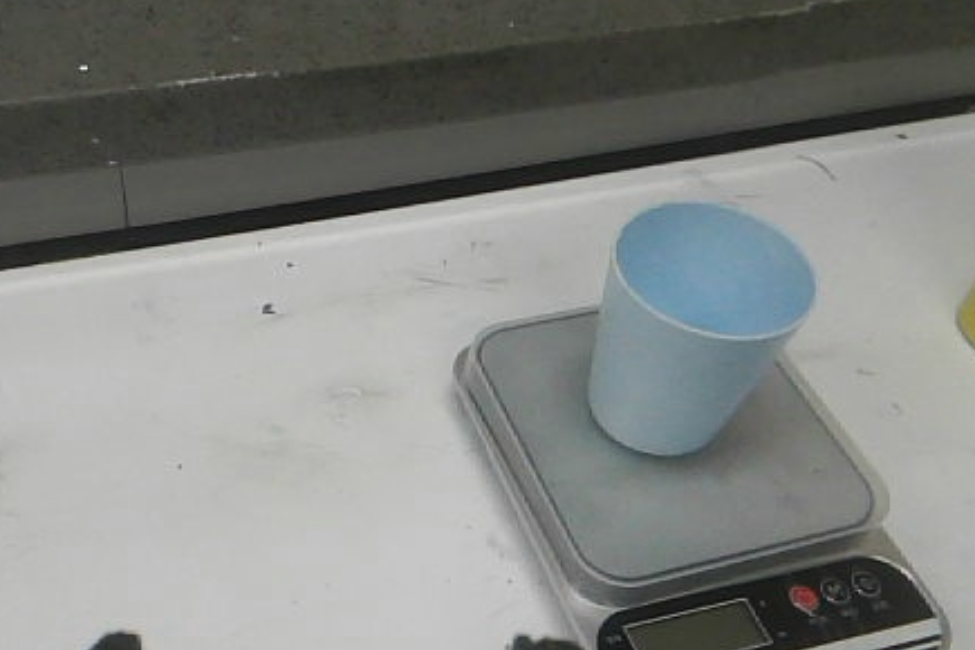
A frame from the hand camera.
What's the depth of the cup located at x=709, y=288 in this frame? Looks like 17.6 inches.
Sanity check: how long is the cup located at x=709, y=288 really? My estimate is 3.9 inches.
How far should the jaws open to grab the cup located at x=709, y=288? Best guess: 2.7 inches.
